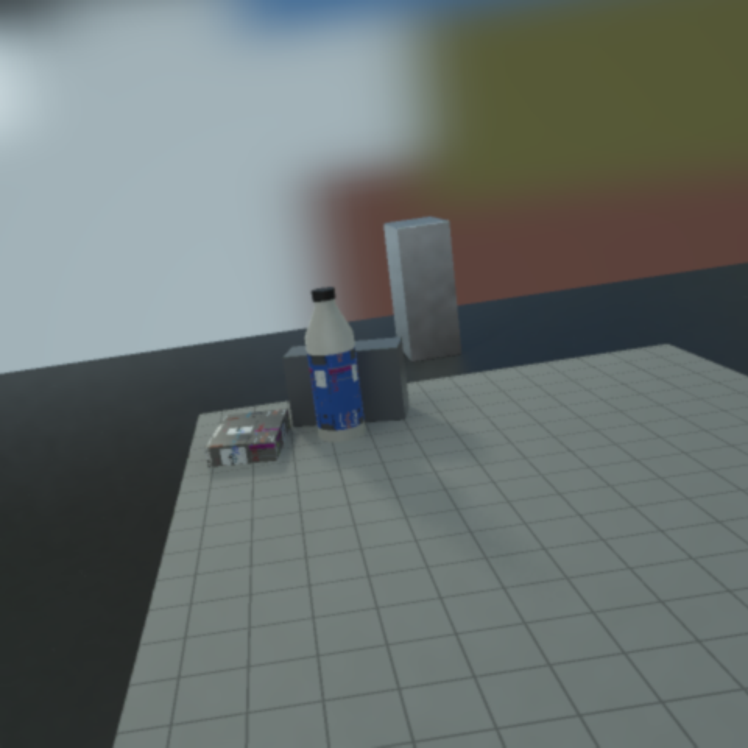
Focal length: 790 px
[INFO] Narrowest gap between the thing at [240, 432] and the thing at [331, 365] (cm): 4.5
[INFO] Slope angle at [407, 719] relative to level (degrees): 0
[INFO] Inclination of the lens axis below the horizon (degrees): 15
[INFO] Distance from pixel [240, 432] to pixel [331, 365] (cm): 14.7
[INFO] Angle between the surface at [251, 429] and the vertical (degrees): 90
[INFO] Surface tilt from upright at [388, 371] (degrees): 0
